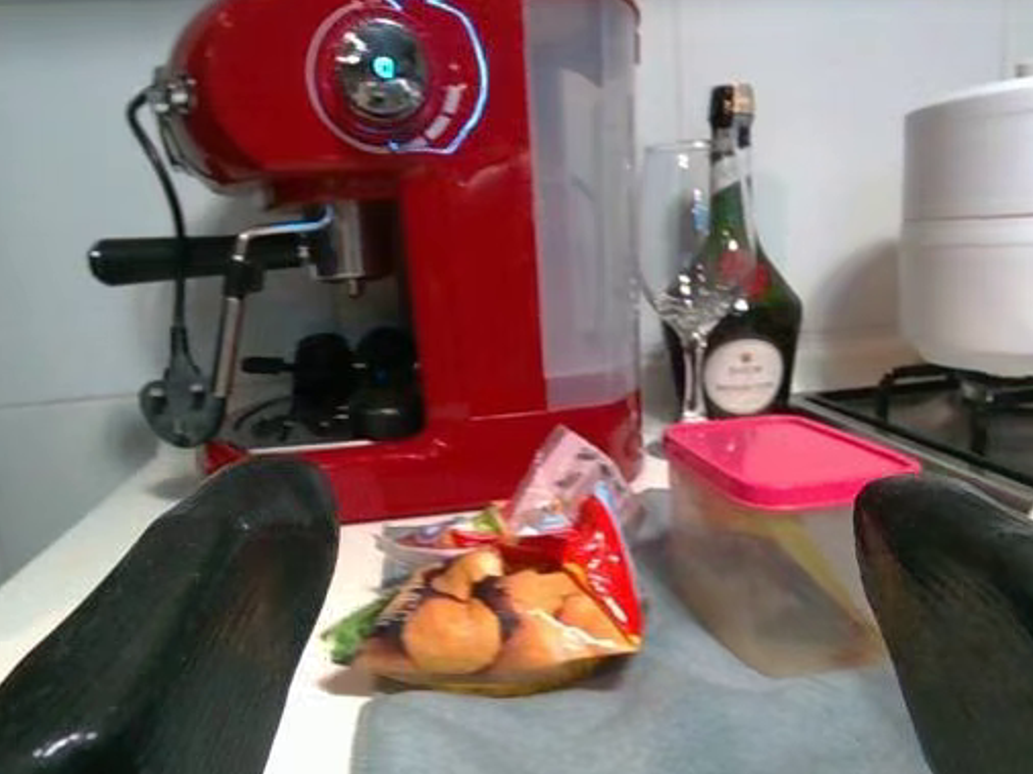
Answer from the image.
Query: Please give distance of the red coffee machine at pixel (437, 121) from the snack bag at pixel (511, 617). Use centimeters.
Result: roughly 26.5 cm
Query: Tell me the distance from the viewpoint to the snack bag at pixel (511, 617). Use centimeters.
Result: roughly 25.2 cm
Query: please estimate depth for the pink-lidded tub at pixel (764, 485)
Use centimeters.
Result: roughly 25.5 cm
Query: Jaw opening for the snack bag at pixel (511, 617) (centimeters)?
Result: roughly 4.9 cm
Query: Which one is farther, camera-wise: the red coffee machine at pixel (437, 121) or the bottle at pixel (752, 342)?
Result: the bottle
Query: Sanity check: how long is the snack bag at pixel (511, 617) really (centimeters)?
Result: roughly 8.6 cm
